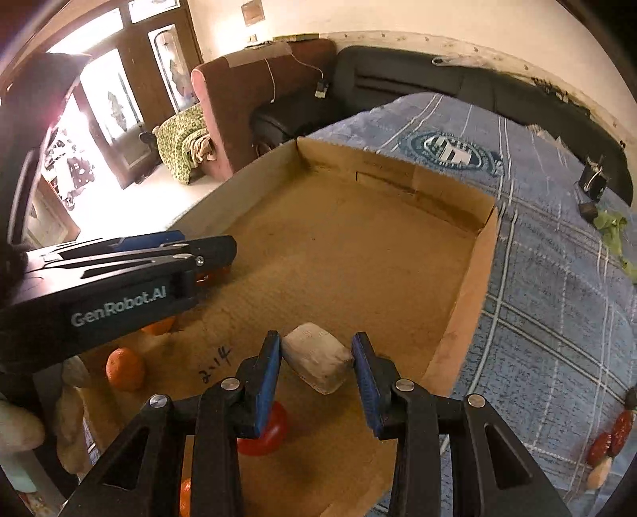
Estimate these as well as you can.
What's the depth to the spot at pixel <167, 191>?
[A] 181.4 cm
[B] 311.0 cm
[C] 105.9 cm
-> A
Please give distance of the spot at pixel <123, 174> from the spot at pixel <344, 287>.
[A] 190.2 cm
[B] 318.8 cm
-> B
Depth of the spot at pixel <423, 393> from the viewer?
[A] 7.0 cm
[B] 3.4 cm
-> A
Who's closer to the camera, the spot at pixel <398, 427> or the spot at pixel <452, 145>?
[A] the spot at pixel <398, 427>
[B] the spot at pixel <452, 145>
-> A
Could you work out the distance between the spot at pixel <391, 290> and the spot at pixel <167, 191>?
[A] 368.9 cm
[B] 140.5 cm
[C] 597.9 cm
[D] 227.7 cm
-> D
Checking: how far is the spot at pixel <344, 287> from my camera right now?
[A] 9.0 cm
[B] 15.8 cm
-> B
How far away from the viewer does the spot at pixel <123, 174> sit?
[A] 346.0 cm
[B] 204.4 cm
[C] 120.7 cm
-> B
